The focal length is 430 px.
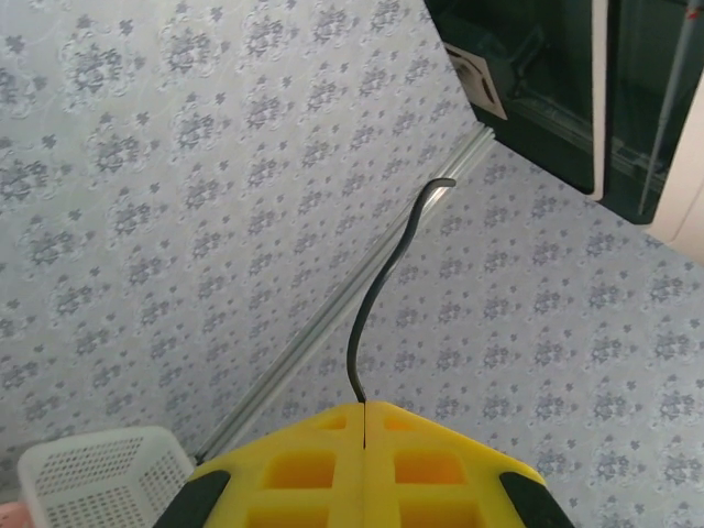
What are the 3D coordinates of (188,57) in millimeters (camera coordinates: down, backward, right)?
(-212, -439, -173)

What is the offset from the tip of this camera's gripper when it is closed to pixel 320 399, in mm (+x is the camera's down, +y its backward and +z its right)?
(250, -816, -79)

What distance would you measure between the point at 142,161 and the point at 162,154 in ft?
0.07

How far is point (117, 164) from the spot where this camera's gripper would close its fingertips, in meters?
0.47

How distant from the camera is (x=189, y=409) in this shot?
85.4 centimetres

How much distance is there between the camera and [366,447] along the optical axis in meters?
0.07

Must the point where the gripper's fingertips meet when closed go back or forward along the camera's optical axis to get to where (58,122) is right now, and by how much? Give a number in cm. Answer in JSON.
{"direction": "forward", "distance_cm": 30.8}

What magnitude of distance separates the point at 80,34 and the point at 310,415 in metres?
0.76

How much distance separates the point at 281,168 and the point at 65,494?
627 millimetres

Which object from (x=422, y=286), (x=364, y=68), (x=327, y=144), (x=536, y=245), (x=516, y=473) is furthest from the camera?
(x=422, y=286)

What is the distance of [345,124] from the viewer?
638 mm

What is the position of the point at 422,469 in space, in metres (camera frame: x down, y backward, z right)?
(0.035, -0.073, 0.011)

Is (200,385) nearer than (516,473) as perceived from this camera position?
No

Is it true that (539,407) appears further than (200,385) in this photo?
No

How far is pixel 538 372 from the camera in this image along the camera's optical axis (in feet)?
2.47

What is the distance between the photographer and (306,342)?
3.058 feet

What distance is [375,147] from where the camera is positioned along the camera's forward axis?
2.339 ft

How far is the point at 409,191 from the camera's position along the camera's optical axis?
0.86m

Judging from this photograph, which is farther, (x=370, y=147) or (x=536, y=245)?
(x=536, y=245)

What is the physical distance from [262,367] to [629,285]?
725 millimetres

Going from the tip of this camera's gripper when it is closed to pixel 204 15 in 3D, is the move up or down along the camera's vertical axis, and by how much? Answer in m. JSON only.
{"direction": "up", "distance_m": 0.281}

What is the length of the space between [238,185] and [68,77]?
0.752ft

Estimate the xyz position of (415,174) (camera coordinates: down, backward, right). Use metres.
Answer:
(-0.175, -0.836, 0.112)

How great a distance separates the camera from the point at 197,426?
0.92 metres

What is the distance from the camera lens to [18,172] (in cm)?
40.5

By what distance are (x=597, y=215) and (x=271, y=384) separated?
74.1 cm

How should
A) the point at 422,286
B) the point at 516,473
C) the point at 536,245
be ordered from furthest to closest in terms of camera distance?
the point at 422,286 > the point at 536,245 > the point at 516,473
